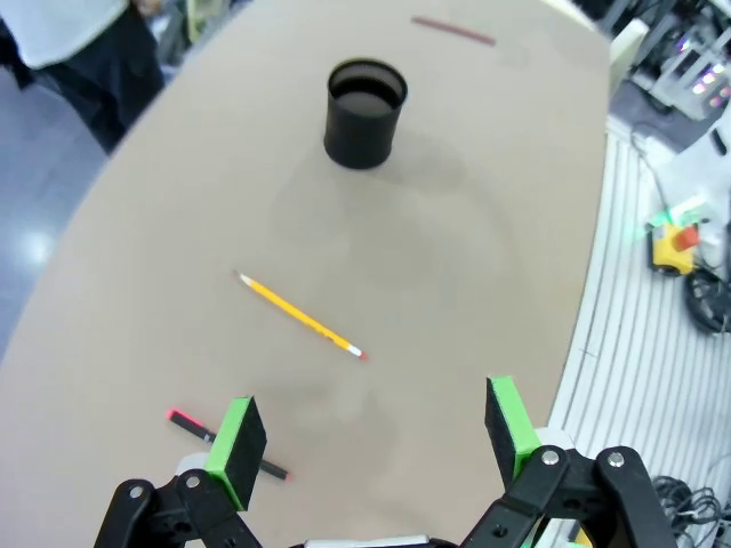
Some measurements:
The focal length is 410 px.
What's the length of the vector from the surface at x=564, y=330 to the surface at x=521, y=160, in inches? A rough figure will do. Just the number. 9
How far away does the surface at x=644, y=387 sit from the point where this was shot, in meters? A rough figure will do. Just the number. 0.58
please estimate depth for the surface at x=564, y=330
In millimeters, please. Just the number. 446
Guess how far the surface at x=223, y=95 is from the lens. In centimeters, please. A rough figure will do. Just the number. 48
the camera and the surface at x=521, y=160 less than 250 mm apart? No.
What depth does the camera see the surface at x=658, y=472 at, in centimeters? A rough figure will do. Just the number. 53
